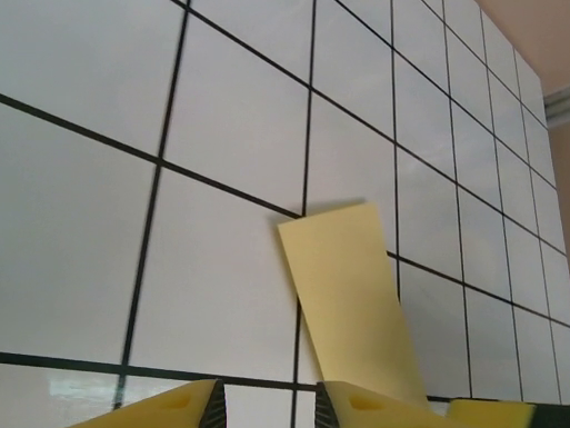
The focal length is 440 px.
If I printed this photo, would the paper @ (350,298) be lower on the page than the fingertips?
no

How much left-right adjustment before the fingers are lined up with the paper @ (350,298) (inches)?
2.1 inches to the right

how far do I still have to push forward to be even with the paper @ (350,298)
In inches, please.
6.8 inches

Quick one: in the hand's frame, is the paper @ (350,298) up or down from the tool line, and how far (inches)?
3.5 inches down

